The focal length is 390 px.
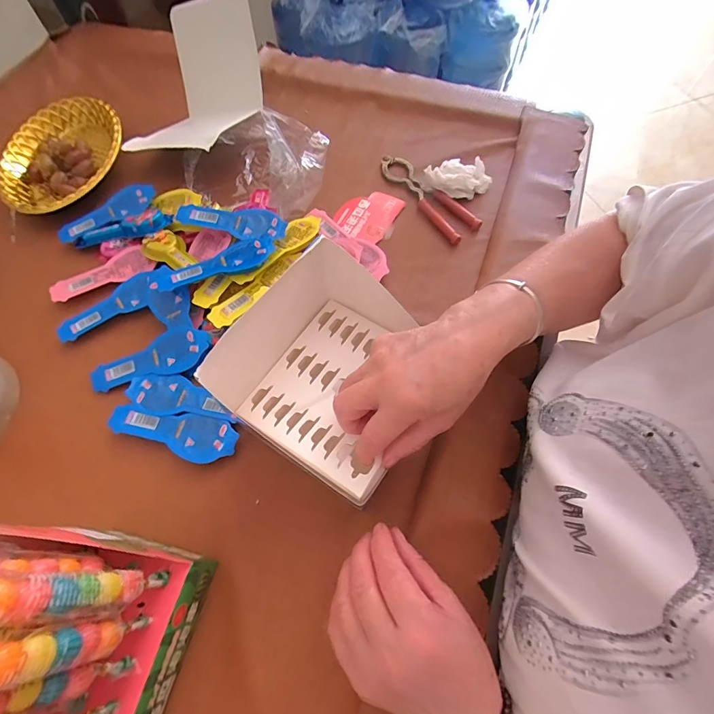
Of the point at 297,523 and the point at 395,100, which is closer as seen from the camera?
the point at 297,523

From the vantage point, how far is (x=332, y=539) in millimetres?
327

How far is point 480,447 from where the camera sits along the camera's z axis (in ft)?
1.137

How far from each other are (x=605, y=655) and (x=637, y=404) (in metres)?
0.142

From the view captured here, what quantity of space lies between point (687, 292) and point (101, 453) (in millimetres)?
487

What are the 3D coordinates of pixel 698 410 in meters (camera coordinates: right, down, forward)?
(0.188, 0.029, 0.213)

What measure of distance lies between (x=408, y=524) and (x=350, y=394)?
0.442ft

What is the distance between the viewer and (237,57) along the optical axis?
1.681ft

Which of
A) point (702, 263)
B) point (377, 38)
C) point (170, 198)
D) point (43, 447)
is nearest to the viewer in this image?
point (702, 263)

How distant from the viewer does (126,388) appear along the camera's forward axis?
0.385 meters

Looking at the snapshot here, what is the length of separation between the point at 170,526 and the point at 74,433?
14.1 cm

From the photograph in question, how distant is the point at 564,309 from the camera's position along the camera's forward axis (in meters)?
0.327

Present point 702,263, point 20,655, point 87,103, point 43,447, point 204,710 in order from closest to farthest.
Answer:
point 20,655
point 702,263
point 204,710
point 43,447
point 87,103

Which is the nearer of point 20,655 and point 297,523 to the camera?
point 20,655

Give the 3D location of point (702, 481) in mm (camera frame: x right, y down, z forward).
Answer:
(177, 64, 198)

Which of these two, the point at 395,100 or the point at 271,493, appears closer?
the point at 271,493

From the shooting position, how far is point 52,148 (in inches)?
20.41

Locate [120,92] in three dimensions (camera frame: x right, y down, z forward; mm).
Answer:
(-390, -436, 636)

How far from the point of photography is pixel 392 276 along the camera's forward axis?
436mm

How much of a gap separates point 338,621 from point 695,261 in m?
0.318

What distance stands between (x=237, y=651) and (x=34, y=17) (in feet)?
4.372

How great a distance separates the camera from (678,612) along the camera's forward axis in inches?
6.84

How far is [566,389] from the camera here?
0.296 meters
